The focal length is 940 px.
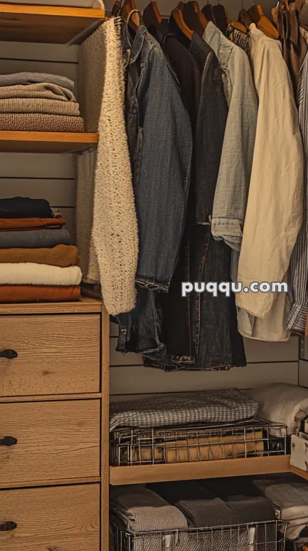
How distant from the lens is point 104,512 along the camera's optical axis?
2794mm

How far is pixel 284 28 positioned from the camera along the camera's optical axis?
2.94m

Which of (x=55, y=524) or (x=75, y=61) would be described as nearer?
(x=55, y=524)

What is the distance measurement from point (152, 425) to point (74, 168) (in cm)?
91

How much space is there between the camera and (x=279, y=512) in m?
3.04

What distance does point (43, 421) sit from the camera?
8.90 ft

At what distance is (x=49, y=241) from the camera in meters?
2.81

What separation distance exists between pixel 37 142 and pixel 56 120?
9cm

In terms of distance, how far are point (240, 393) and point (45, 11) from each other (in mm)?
1475

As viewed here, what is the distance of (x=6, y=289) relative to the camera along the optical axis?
2.70 meters

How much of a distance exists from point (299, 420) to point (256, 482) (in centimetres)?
40

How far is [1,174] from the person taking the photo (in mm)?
3143

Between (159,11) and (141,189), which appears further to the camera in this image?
(159,11)

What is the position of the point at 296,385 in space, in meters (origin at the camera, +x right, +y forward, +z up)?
(0.52, 3.51, -0.40)

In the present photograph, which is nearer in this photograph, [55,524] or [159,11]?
[55,524]

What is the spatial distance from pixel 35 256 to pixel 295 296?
2.54ft

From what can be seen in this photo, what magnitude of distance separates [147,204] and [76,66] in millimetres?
713

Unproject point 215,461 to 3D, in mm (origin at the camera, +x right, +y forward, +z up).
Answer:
(194, 2987, -585)

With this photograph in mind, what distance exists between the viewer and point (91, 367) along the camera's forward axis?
275 cm

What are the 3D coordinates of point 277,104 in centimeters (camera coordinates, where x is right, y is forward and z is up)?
(36, 282, 51)

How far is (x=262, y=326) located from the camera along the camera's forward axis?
288 cm
